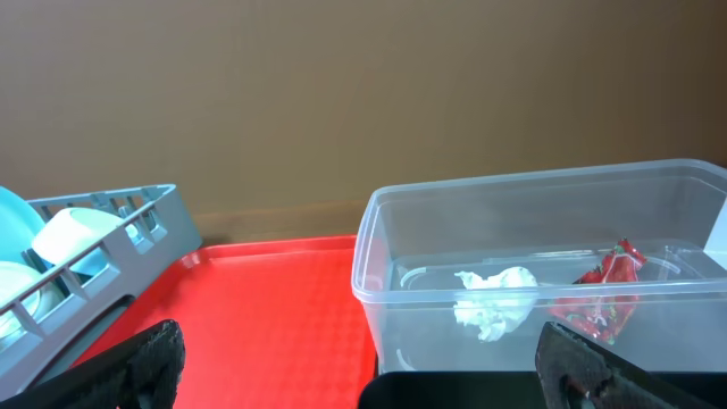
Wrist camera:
Check whether the distance from the camera to the plain brown wall at pixel (x=340, y=92) is below 100 centimeters. Reply YES or NO.
Answer: YES
